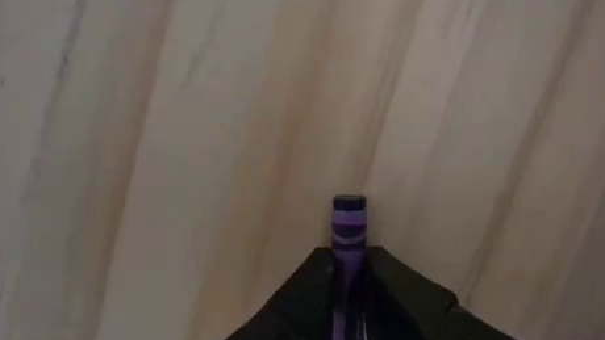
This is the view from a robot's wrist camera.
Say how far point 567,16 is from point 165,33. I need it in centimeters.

Roughly 8.5 cm.

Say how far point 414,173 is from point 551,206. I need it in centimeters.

Roughly 3.2 cm.

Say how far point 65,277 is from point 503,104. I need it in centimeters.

Roughly 10.6 cm.

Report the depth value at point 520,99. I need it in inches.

Looks like 3.6 in.

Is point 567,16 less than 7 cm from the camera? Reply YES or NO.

NO

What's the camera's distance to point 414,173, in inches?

I'd say 3.7 in.

